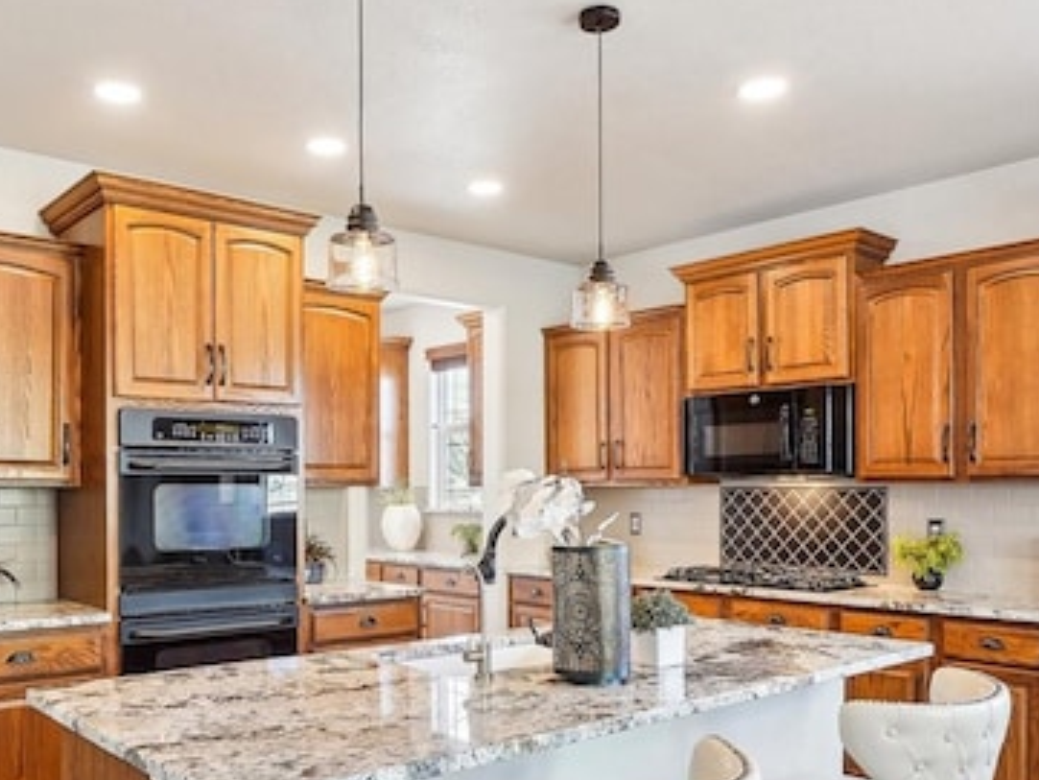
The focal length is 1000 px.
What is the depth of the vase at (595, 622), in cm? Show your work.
Opposite edges: (593, 542), (596, 685)
Real span ~ 31.3 cm
Span in pixels = sqrt((596 - 593)**2 + (685 - 542)**2) = 143 px
Distance from the camera = focal length * real span / span in pixels = 1000 * 31.3 / 143 = 218.9 cm
